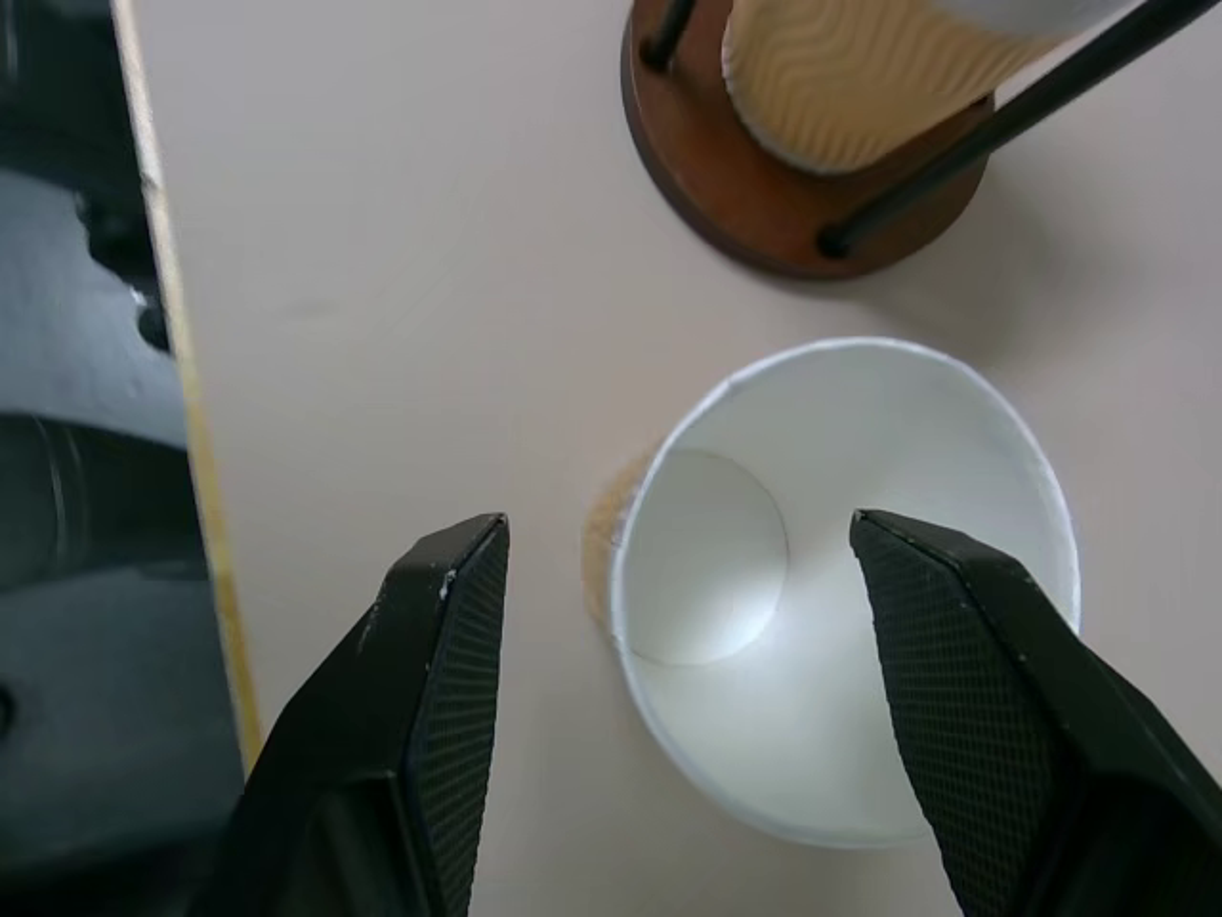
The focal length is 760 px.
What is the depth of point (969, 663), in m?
0.072
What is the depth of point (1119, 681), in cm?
6.6
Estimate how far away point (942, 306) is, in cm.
21.3
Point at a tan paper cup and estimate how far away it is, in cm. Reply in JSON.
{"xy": [722, 577], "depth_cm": 19.2}
